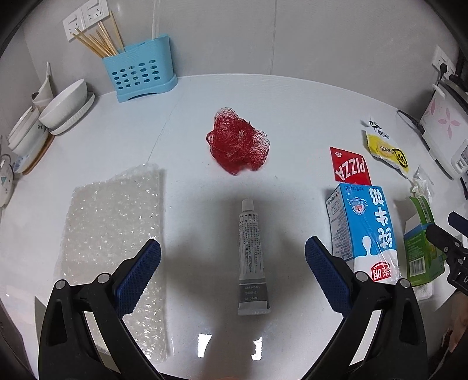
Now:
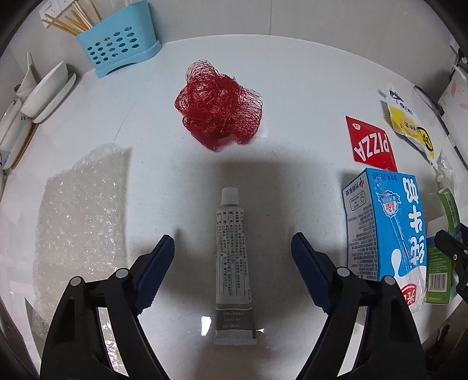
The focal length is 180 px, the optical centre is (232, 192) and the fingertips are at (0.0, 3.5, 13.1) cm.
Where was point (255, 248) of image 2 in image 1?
[266, 240]
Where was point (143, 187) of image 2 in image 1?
[178, 199]
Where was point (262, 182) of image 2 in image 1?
[269, 197]
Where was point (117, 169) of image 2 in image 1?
[157, 184]
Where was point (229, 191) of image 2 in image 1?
[248, 201]
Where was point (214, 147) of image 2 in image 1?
[233, 172]
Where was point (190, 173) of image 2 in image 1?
[217, 190]
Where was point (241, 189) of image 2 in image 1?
[254, 201]
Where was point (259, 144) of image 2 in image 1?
[265, 170]
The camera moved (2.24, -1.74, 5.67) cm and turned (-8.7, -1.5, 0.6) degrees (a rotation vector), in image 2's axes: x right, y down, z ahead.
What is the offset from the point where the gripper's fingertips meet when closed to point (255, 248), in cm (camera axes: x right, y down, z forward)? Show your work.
Same point in image 1: (266, 240)
Lens distortion: small
Corrected for the turn = (266, 240) rotated by (8.7, 1.5, -0.6) degrees = (270, 211)
Parallax in y = 211 - 248 = -37 px
Pixels from centre = 211 - 192 = 19 px
Depth = (focal length · move down - pixels from centre · move ahead) / parallax = (180 · (-1.74) - 19 · 5.67) / (-37) = (-313.2 - 107.73) / (-37) = -420.93 / (-37) = 11.4 cm
Right of the camera ≈ 1.5 cm
Down from the camera ≈ 3.7 cm
From the fingertips = (right, down, depth) - fingertips = (1.5, 3.7, 11.4) - (0.0, 3.5, 13.1) = (1.5, 0.2, -1.7) cm
Between the fingers? yes
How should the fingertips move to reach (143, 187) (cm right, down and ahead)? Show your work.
Same point in image 1: (178, 199)
Lens distortion: too large to triangulate
Depth ≈ 14.5 cm
Right of the camera ≈ -7.8 cm
Down from the camera ≈ -0.4 cm
From the fingertips = (right, down, depth) - fingertips = (-7.8, -0.4, 14.5) - (0.0, 3.5, 13.1) = (-7.8, -3.9, 1.4) cm
Between the fingers? no
